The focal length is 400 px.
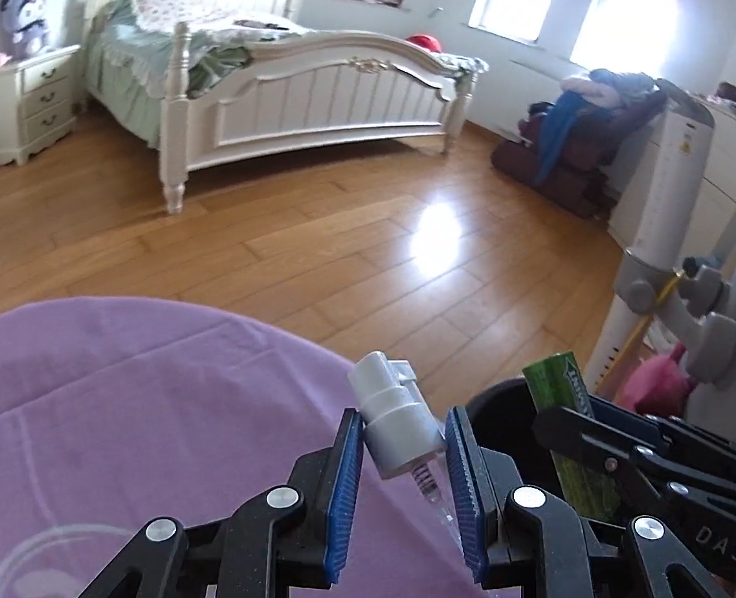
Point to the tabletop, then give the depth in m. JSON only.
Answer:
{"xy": [105, 414], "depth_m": 0.190}

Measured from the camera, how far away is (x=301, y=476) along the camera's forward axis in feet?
0.289

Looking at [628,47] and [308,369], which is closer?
[308,369]

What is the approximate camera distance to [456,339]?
3.770 feet

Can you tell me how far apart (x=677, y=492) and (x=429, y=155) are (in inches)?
101.24

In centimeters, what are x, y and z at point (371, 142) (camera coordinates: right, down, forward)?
(0.9, -99.6, 240.9)

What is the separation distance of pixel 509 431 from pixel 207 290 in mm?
925

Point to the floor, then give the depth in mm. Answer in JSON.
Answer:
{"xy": [331, 233], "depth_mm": 1456}

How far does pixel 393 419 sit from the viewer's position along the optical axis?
0.112 m

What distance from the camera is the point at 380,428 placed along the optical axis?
11.2 centimetres

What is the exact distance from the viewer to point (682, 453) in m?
0.135

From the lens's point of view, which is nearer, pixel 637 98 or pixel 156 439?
pixel 156 439

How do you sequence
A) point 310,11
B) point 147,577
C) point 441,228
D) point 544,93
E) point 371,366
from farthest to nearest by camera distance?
point 310,11, point 544,93, point 441,228, point 371,366, point 147,577

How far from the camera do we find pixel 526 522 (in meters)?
0.067

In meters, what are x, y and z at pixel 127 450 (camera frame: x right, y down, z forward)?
(-0.134, 0.079, 0.179)

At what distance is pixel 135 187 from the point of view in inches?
58.28

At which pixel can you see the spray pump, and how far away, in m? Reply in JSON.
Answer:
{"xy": [396, 424], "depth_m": 0.111}

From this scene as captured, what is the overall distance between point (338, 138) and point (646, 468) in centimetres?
194.7

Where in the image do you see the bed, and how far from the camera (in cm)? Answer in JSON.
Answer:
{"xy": [318, 84], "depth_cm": 154.5}

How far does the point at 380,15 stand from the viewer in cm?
316.8

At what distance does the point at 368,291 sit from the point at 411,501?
1.050m
